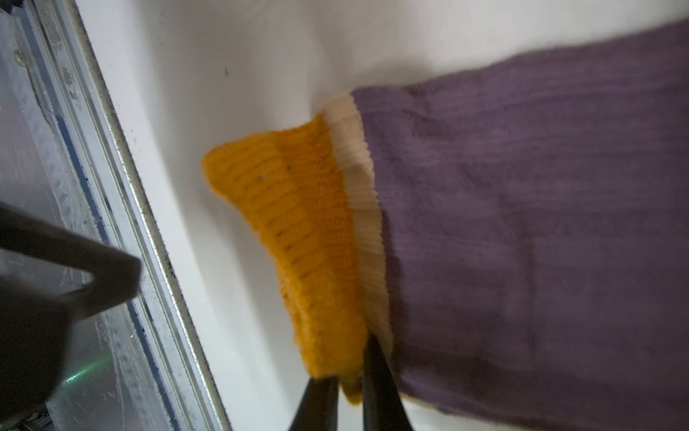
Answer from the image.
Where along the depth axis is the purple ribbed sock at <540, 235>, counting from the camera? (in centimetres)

6.0 centimetres.

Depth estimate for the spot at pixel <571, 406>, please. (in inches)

2.8 inches.

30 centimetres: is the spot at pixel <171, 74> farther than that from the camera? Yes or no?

No.

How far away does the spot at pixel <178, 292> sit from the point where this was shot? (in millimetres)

175 millimetres.

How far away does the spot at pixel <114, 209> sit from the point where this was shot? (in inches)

7.4 inches.

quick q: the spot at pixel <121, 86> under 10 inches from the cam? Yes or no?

Yes.

